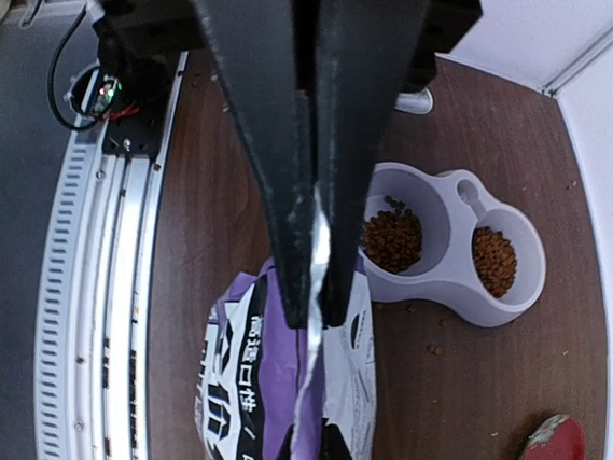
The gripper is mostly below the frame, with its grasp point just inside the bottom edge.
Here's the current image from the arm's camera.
What left-right shift would put the TCP in line with the small reddish-brown kibble pellets?
Options: 91 millimetres left | 91 millimetres right
Answer: 91 millimetres right
How far ahead, along the approach direction, is the small reddish-brown kibble pellets from the gripper fingers?
Options: 462 millimetres | 310 millimetres | 689 millimetres
Answer: 310 millimetres
How far are the tips of the gripper jaws from the pale lavender plastic double bowl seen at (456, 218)?
Options: 213 millimetres | 354 millimetres
Answer: 354 millimetres
